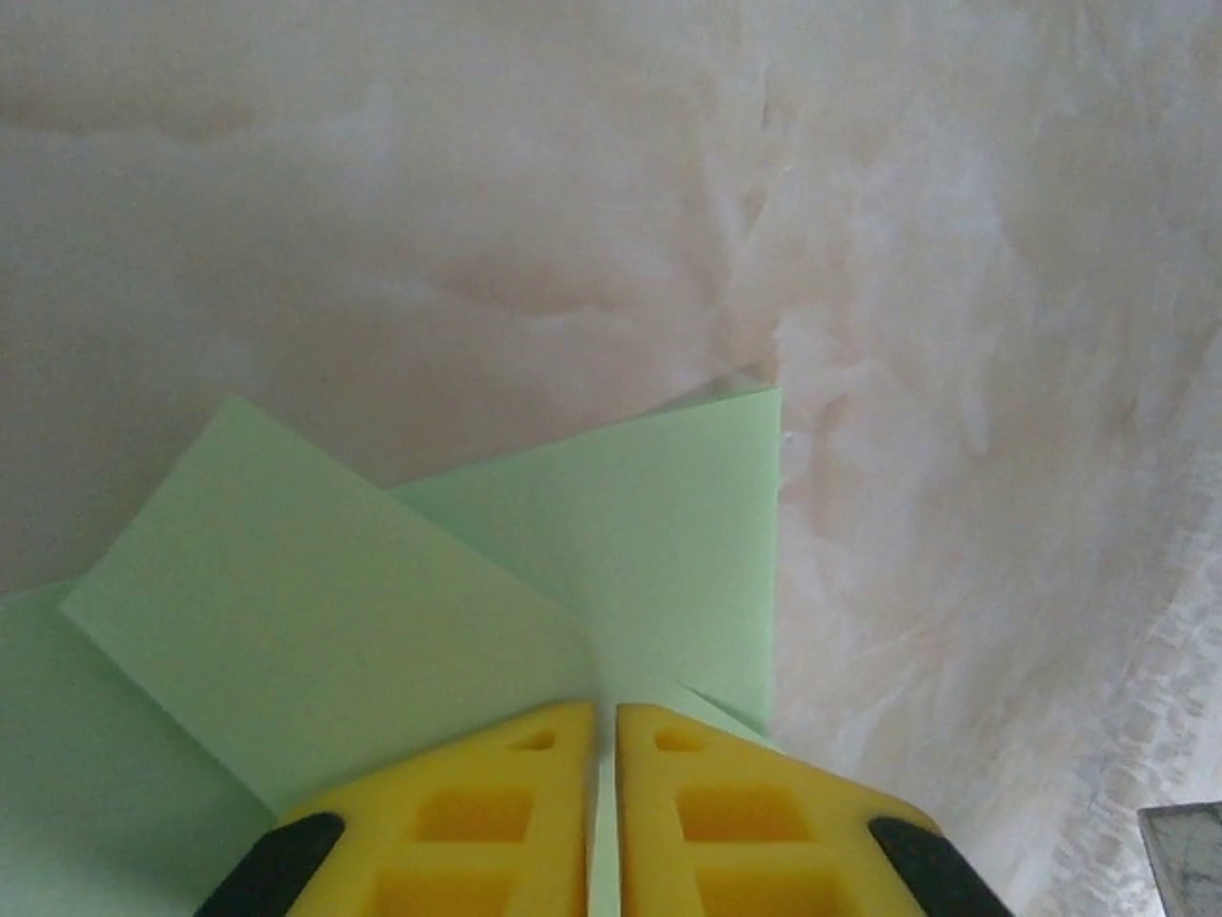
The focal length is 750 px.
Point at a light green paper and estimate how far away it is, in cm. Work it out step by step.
Position in the image: (319, 635)
Opposite edges: (231, 769), (429, 524)
Apparent size = sqrt((429 - 231)^2 + (769 - 524)^2) = 315 px
True size: about 2.8 cm
Distance from the camera = focal length * true size / apparent size = 750 * 2.8 / 315 = 6.7 cm
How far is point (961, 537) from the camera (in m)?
0.150
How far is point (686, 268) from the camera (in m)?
0.088
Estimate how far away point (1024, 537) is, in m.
0.171
